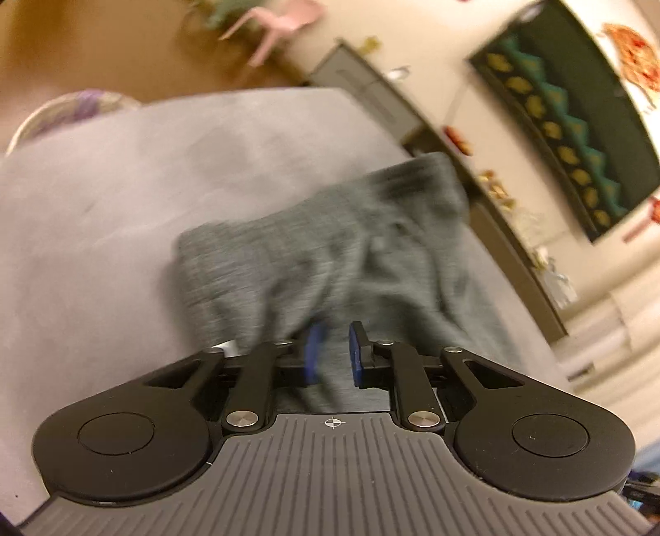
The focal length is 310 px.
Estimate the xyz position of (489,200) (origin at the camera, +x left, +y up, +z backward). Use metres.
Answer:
(-0.861, 0.329, -1.539)

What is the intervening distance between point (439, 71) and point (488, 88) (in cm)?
32.3

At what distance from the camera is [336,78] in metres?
1.57

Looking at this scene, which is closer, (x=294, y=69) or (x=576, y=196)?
(x=576, y=196)

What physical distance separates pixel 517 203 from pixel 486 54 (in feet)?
3.25

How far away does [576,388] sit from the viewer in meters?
1.57

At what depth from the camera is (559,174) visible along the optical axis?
1.48m

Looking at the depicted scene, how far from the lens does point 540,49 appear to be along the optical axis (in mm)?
1155

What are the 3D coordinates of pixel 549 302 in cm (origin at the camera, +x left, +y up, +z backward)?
(-137.0, -27.4, -159.9)

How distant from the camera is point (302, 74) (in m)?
1.93

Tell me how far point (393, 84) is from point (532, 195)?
3.755 feet

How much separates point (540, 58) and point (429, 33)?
716mm

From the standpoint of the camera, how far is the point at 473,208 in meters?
1.52

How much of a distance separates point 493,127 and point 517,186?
1.382 ft

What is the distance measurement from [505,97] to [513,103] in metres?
0.06

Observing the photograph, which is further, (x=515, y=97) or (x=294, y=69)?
(x=294, y=69)

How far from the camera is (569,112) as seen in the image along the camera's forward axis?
4.113ft

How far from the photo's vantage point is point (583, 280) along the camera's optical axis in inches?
68.60

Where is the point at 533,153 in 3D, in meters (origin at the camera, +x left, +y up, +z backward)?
(-1.269, 0.674, -1.570)

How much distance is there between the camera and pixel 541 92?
1285 millimetres
